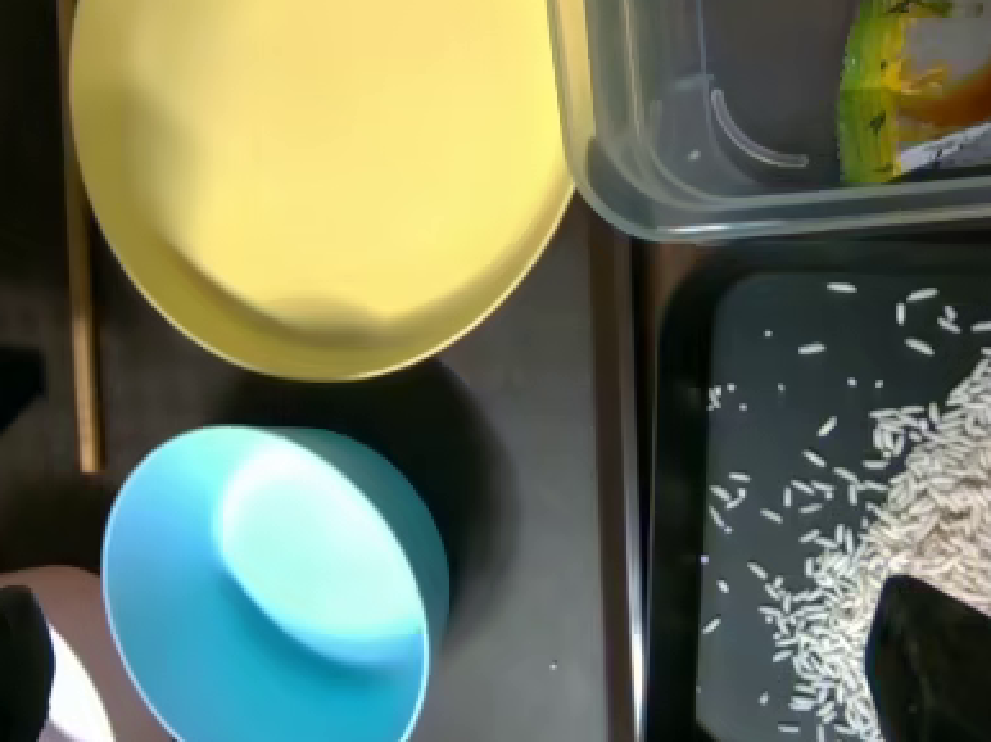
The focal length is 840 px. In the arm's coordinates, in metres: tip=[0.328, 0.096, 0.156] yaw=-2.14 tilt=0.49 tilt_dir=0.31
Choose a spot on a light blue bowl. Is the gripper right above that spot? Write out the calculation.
Light blue bowl: pixel (275, 571)
Spot straight below the gripper: (654, 411)
Offset right in the picture ≈ -0.135 m
Offset up in the picture ≈ -0.072 m
Picture right, in the arm's axes = (cos(yaw), sin(yaw)) = (cos(-2.14), sin(-2.14)) = (-0.539, -0.842)
Picture up, in the arm's axes = (-sin(yaw), cos(yaw)) = (0.842, -0.539)
Move = offset right · picture right + offset up · picture up = -0.135 · (-0.539, -0.842) + (-0.072) · (0.842, -0.539) = (0.012, 0.152) m
Goal = tip + move = (0.328, 0.096) + (0.012, 0.152) = (0.340, 0.248) m
Length of the move = √(0.012² + 0.152²) = 0.152 m
Lined up (within 0.02 m)? 0.152 ≥ 0.02, so no
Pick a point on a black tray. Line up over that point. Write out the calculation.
Black tray: pixel (715, 740)
Spot straight below the gripper: (654, 411)
Offset right in the picture ≈ 0.022 m
Offset up in the picture ≈ -0.102 m
Picture right, in the arm's axes = (cos(yaw), sin(yaw)) = (cos(-2.14), sin(-2.14)) = (-0.539, -0.842)
Picture up, in the arm's axes = (-sin(yaw), cos(yaw)) = (0.842, -0.539)
Move = offset right · picture right + offset up · picture up = 0.022 · (-0.539, -0.842) + (-0.102) · (0.842, -0.539) = (-0.098, 0.036) m
Goal = tip + move = (0.328, 0.096) + (-0.098, 0.036) = (0.230, 0.132) m
Length of the move = √((-0.098)² + 0.036²) = 0.104 m
Lined up before moving (within 0.02 m)? 0.104 ≥ 0.02, so no
